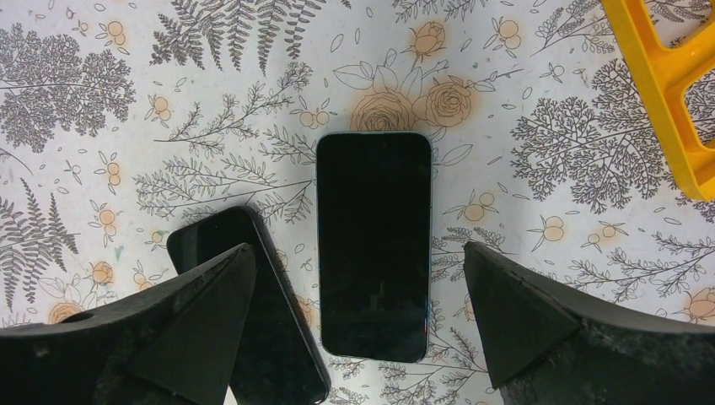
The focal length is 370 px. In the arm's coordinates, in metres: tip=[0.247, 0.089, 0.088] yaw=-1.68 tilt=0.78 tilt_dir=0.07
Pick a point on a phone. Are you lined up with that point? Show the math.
Phone: pixel (373, 164)
Where the gripper would land if lowered vertically: (382, 223)
Error right in the image ~ -0.005 m
Error up in the image ~ 0.036 m
Image right, in the arm's axes = (cos(yaw), sin(yaw)) = (cos(-1.68), sin(-1.68)) = (-0.109, -0.994)
Image up, in the arm's axes = (-sin(yaw), cos(yaw)) = (0.994, -0.109)
Move = error right * image right + error up * image up = -0.005 * (-0.109, -0.994) + 0.036 * (0.994, -0.109) = (0.036, 0.001) m
Target = tip + move = (0.247, 0.089) + (0.036, 0.001) = (0.283, 0.090) m
Distance to move = sqrt(0.036**2 + 0.001**2) = 0.036 m
Lined up (within 0.02 m)? 0.036 >= 0.02, so no
